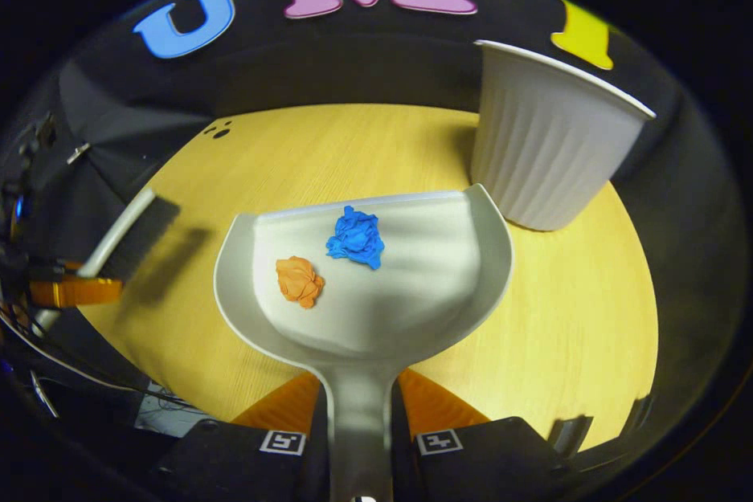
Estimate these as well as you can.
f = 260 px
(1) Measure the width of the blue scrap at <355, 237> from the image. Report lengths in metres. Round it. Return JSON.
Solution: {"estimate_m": 0.04}
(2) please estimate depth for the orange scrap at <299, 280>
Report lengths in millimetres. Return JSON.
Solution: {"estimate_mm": 173}
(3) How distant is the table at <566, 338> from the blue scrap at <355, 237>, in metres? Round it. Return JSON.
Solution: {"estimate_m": 0.21}
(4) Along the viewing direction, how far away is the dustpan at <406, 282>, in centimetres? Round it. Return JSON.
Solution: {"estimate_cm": 17}
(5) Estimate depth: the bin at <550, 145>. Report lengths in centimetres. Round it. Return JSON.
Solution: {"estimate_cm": 15}
